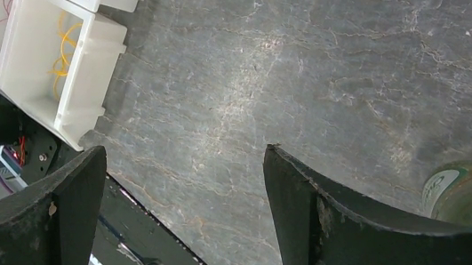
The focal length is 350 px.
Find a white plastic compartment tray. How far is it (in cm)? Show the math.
Location: (31, 45)
Opposite edges: (3, 43), (106, 90)
Size in the image = √((106 - 3)² + (90 - 43)²) = 113 px
Real size ≈ 13.8 cm
Depth = focal length × real size / size in the image = 350 × 13.8 / 113 = 42.7 cm
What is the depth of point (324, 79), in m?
0.337
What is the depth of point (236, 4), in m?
0.373
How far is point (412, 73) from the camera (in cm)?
30.3
